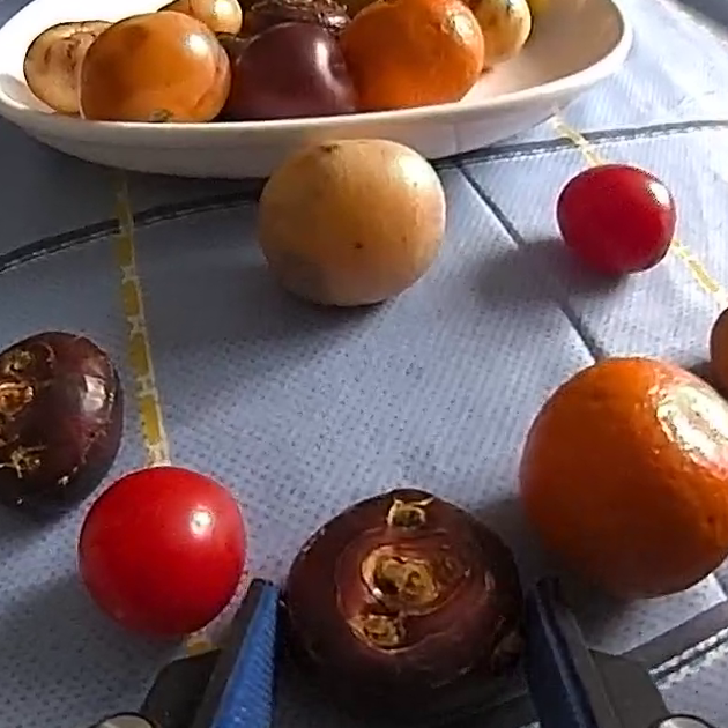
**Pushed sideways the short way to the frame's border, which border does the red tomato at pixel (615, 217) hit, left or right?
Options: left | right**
right

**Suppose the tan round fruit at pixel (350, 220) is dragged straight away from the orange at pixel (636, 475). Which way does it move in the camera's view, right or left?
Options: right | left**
left

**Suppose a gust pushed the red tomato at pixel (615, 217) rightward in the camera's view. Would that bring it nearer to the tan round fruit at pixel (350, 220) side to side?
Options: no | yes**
no

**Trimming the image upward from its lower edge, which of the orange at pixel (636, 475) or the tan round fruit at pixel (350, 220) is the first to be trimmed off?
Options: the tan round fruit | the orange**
the orange

